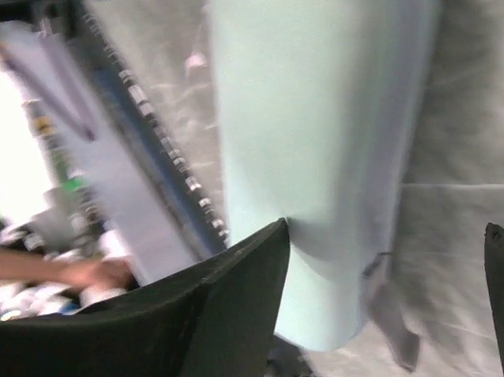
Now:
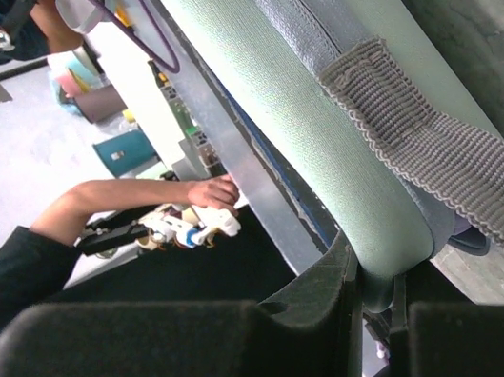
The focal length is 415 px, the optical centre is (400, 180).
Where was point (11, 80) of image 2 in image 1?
out of view
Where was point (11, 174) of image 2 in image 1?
out of view
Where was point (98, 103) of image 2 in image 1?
out of view
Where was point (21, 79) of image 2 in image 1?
out of view
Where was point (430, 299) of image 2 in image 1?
on the gripper
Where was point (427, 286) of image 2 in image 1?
on the gripper
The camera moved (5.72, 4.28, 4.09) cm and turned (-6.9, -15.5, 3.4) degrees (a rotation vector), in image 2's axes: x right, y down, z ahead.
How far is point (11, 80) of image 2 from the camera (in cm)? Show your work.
Same point in image 1: out of view, so can't triangulate
Estimated depth ~ 267.3 cm
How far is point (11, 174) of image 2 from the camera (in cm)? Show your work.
Same point in image 1: out of view, so can't triangulate
Estimated depth ~ 244.6 cm
